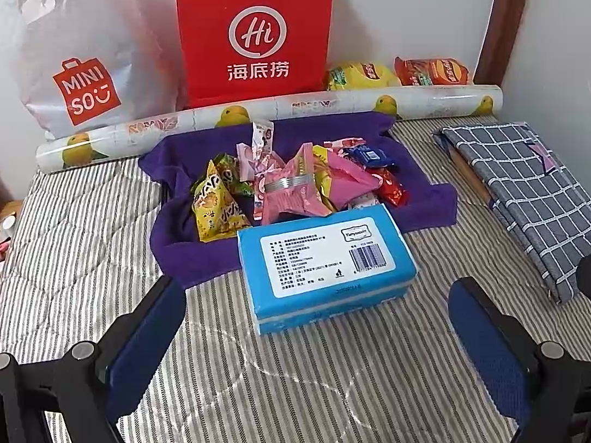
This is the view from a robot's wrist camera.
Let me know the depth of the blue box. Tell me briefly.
The blue box sits about 28.8cm away.
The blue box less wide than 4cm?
Nope.
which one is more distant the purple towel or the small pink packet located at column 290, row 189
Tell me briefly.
It would be the purple towel.
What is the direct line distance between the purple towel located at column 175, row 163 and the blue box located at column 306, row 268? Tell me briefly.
roughly 25.7cm
